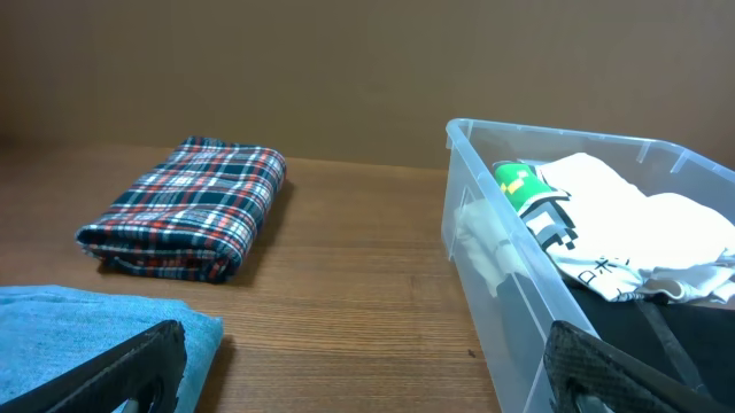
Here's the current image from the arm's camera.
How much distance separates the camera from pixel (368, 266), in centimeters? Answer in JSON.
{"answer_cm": 38.6}
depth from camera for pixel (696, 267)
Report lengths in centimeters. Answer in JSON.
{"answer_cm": 28.5}
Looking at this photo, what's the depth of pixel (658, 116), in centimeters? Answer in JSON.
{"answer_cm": 58.4}
